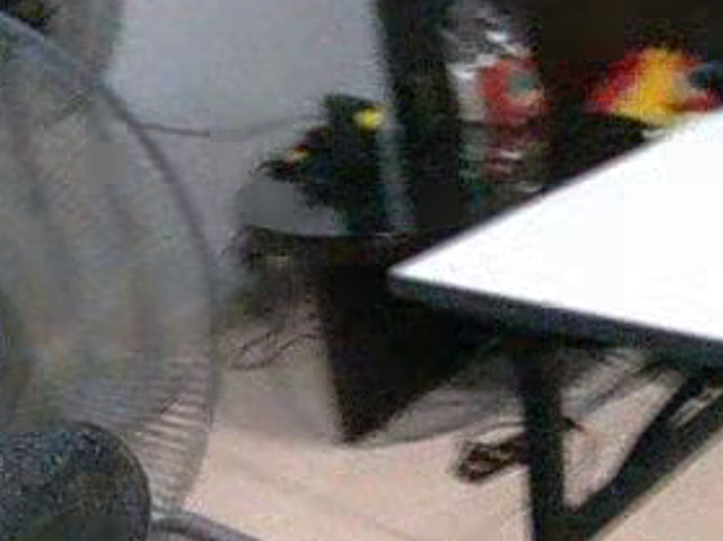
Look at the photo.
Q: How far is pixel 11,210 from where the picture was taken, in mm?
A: 658 mm or so.
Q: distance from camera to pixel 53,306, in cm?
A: The camera is 66.4 cm from pixel 53,306.
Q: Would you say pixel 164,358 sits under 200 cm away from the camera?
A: yes
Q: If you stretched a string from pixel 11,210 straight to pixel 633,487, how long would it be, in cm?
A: The distance is about 46.6 cm.
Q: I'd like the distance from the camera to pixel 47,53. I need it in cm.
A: 68.1 cm, roughly.
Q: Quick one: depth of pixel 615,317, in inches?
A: About 21.4 in from the camera.
